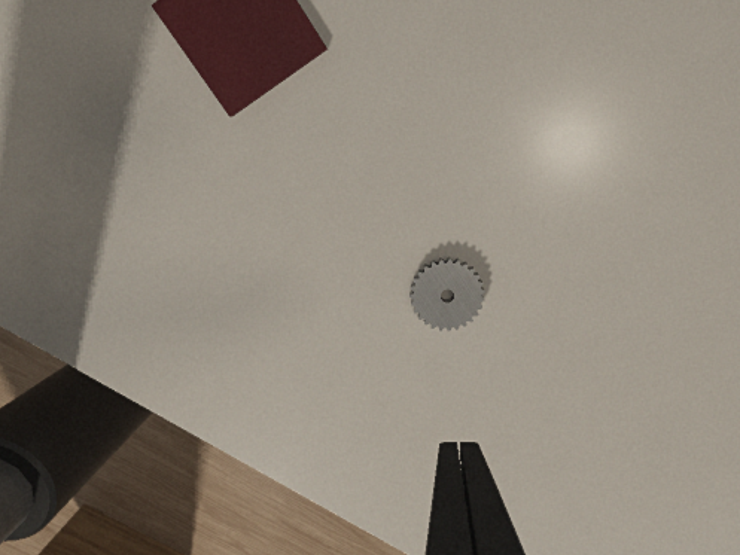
What direction, left or right, puts the gripper in line with point (274, 49)?
Answer: Left
State whether the tile appears left or right of the gripper.
Answer: Left
Point (289, 173) — how much sideways and how much up or down to line up? [cm]
Answer: Left: 9.4 centimeters, then up: 5.7 centimeters
vertical offset of the tile from the tool axis in the tool frame? [cm]
Answer: Up: 14.2 centimeters
Does pointing the jaws straight at point (274, 49) require an upward or a downward shift in the gripper camera image?
Answer: Up
How far back from the lens is the gear? [cm]
Answer: Roughly 33.0 centimeters
fingertips to the tile, forward component along the gripper's axis only? [cm]
Answer: Roughly 20.1 centimeters
